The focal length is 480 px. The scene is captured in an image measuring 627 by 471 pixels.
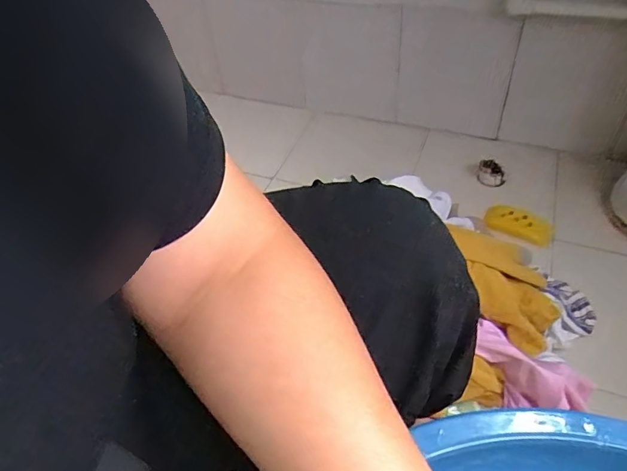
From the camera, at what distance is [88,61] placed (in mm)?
235

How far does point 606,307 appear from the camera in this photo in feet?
2.90

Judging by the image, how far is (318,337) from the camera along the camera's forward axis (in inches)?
9.67

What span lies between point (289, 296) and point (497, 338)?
0.52 metres

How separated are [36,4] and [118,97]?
5.4cm

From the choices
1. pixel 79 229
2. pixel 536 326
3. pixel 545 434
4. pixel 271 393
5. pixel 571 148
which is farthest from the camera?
pixel 571 148

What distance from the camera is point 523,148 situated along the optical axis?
3.709ft

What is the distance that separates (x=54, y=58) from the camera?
0.24 meters

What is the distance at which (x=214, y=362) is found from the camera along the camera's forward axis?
0.24 meters

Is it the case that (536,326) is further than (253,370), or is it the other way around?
(536,326)

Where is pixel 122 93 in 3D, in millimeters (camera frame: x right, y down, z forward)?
(-96, -71, 240)

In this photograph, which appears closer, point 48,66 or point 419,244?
point 48,66

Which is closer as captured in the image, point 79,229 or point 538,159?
point 79,229

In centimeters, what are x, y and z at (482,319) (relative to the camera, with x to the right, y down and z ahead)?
(25.0, 12.4, 70.4)

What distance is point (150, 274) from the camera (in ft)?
0.77

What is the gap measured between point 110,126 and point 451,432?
0.28 metres

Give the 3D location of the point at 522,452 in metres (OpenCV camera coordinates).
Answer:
(0.139, 0.144, 0.317)

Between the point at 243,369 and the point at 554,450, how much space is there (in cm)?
22.3

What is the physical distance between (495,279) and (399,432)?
53.2 centimetres

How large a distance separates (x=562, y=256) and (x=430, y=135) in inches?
16.19

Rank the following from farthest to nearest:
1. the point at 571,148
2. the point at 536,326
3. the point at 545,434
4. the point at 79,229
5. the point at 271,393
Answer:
the point at 571,148
the point at 536,326
the point at 545,434
the point at 79,229
the point at 271,393

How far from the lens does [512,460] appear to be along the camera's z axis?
1.045ft

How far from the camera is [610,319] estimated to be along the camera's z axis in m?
0.88
